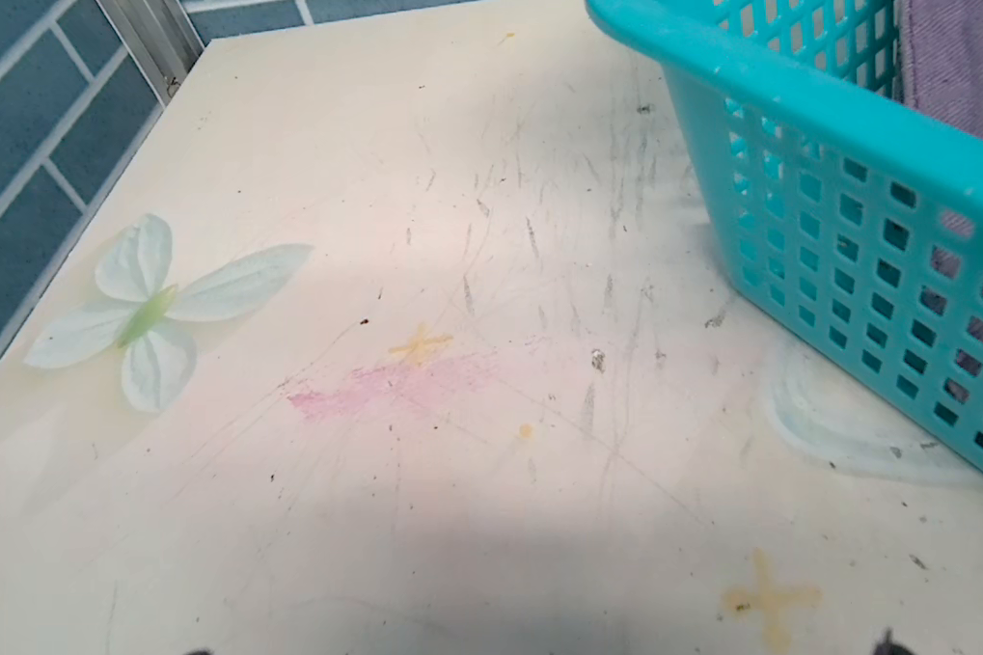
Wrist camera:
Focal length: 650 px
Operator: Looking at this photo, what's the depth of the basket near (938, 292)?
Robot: It's 0.145 m away.
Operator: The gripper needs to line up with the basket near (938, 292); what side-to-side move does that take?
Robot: That's 0.088 m to the right.
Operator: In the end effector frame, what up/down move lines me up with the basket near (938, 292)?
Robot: You need 0.019 m up.
